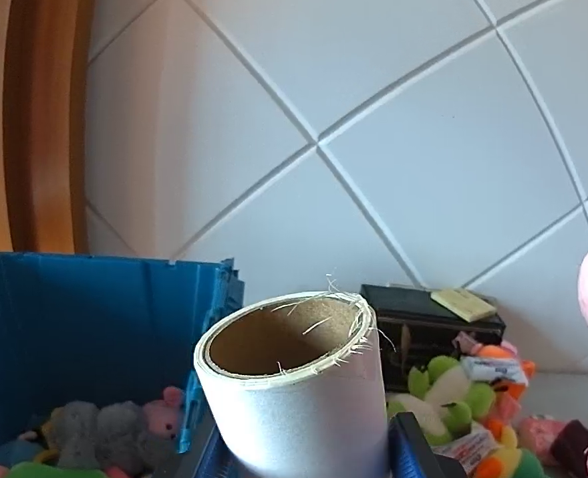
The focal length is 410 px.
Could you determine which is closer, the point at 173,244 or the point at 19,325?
the point at 19,325

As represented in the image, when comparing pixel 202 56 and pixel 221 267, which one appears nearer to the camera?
pixel 221 267

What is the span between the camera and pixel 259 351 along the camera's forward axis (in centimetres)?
11.9

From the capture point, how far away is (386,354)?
29.18 inches

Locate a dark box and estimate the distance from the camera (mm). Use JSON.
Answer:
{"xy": [427, 325], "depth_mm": 718}

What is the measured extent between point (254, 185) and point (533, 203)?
0.579 m

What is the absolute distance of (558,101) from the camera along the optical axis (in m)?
0.699

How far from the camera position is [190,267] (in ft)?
1.744

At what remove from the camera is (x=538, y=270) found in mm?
823

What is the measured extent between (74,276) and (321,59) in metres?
0.543

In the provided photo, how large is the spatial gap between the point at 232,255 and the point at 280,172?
19.4 centimetres

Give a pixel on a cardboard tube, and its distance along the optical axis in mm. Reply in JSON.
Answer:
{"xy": [303, 438], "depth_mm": 83}

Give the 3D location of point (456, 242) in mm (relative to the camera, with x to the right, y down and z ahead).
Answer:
(333, -1, 809)

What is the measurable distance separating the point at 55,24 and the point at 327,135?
54.4 cm

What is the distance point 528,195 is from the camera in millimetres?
770

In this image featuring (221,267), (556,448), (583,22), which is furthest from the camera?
(583,22)

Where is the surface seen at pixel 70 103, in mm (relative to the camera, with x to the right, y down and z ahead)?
(-386, -252, 620)

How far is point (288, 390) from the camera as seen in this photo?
0.081 m

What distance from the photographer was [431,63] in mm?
696
